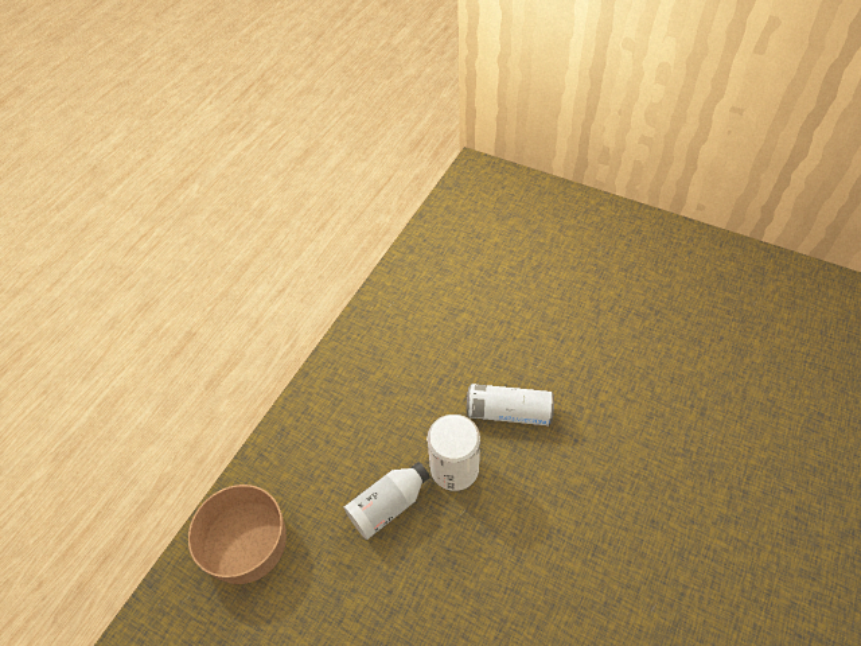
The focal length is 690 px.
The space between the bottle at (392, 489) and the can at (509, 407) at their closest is 0.111 m.
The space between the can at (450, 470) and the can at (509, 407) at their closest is 0.043 m.
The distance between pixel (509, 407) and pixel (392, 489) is 0.220 m.
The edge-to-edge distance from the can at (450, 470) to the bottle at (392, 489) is 0.007 m.
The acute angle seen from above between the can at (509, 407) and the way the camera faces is 79 degrees.
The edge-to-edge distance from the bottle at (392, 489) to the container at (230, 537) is 0.086 m.
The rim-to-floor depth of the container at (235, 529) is 0.050 m.
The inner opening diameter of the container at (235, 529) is 0.125 m.
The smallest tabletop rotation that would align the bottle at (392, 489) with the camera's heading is 54 degrees.
